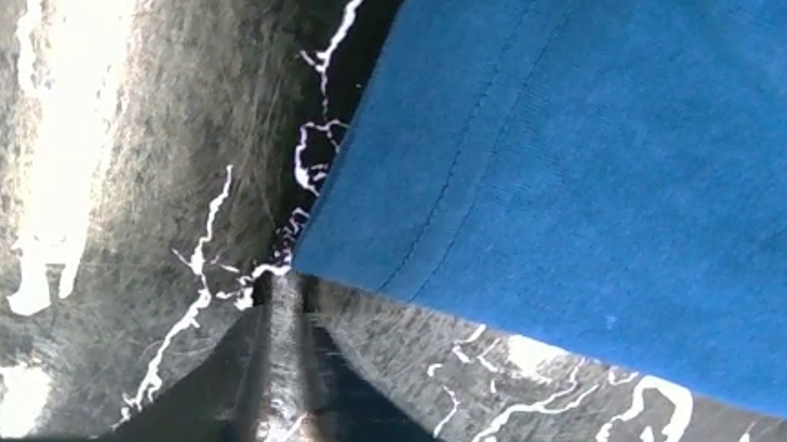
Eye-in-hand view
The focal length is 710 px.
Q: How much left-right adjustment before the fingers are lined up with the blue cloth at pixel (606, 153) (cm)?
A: Looks like 5.9 centimeters right.
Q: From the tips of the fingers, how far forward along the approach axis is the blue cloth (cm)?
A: Around 1.4 centimeters forward.
